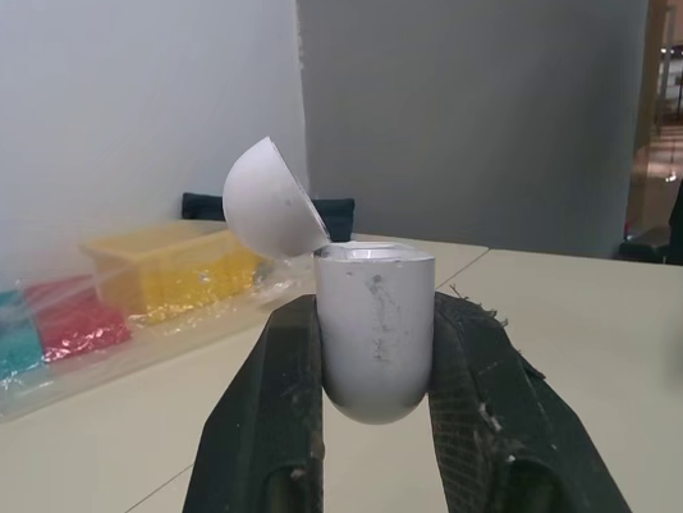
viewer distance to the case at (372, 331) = 7.8 centimetres.
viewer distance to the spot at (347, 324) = 7.9 centimetres.
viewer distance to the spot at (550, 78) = 85.3 centimetres.
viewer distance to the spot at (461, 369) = 7.1 centimetres.
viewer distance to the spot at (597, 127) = 90.5 centimetres.
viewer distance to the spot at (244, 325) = 50.1 centimetres.
